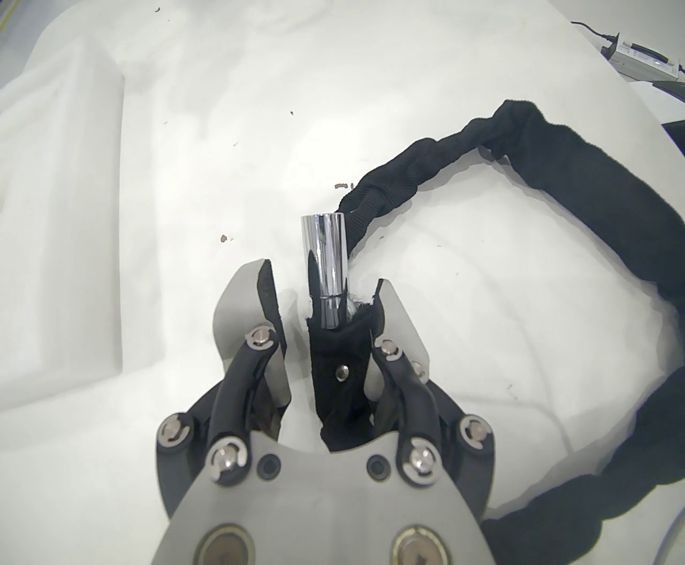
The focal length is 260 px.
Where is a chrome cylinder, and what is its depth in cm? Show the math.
Position in the image: (323, 251)
Edges: (322, 214), (332, 328)
Span in the image = √((332 - 322)² + (328 - 214)²) = 114 px
True span ≈ 4.9 cm
Distance = focal length · true span / span in the image = 260 · 4.9 / 114 = 11.2 cm
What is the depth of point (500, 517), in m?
0.099
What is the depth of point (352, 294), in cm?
13.9
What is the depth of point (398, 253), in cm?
14.1
